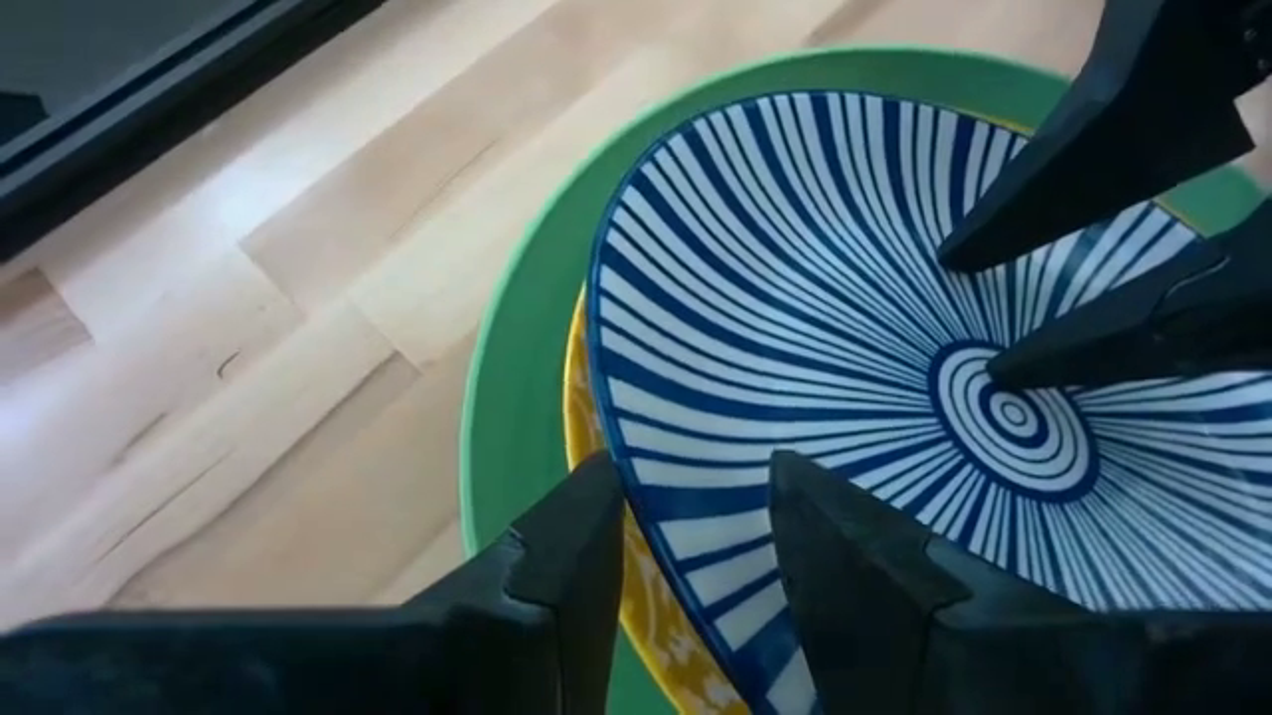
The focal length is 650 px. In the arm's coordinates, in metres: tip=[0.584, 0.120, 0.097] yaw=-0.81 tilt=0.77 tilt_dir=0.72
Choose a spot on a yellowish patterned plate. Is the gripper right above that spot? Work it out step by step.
Yellowish patterned plate: pixel (646, 608)
Where the gripper would land: (687, 506)
Gap right in the picture ≈ -0.008 m
Gap up in the picture ≈ -0.020 m
Picture right, in the arm's axes = (cos(yaw), sin(yaw)) = (cos(-0.81), sin(-0.81)) = (0.689, -0.724)
Picture up, in the arm's axes = (-sin(yaw), cos(yaw)) = (0.724, 0.689)
Move = gap right * picture right + gap up * picture up = -0.008 * (0.689, -0.724) + (-0.020) * (0.724, 0.689) = (-0.020, -0.008) m
Target = tip + move = (0.584, 0.120) + (-0.020, -0.008) = (0.564, 0.112) m
Length of the move = sqrt((-0.020)^2 + (-0.008)^2) = 0.022 m
Lined up (within 0.02 m)? 0.022 >= 0.02, so no
